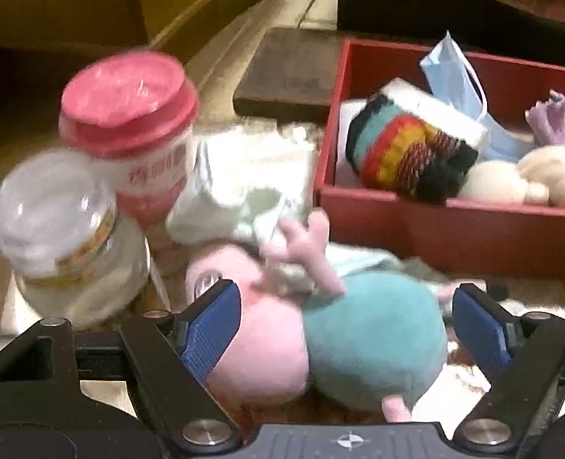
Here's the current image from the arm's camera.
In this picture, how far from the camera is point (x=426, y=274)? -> approximately 0.310 metres
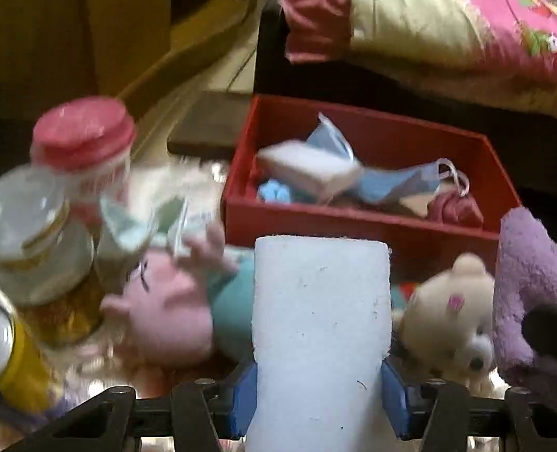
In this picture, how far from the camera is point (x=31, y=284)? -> approximately 0.205 metres
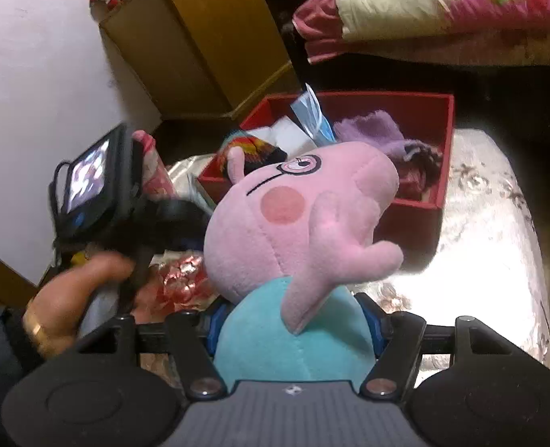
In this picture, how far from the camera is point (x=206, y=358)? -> approximately 0.067 metres
